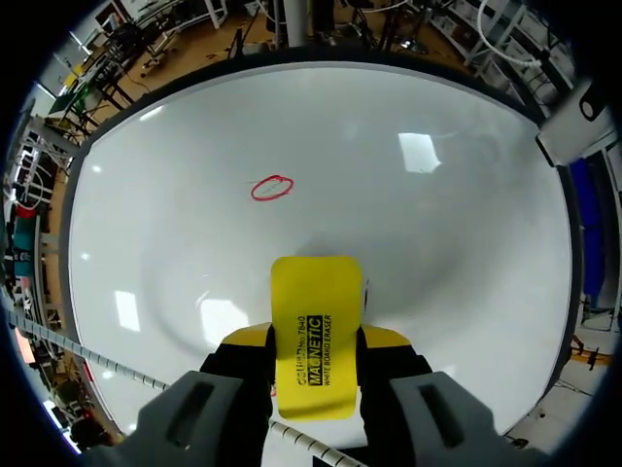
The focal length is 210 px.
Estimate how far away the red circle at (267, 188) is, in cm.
15.8
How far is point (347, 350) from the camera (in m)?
0.093
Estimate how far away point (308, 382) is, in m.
0.089
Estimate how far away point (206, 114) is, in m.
0.158
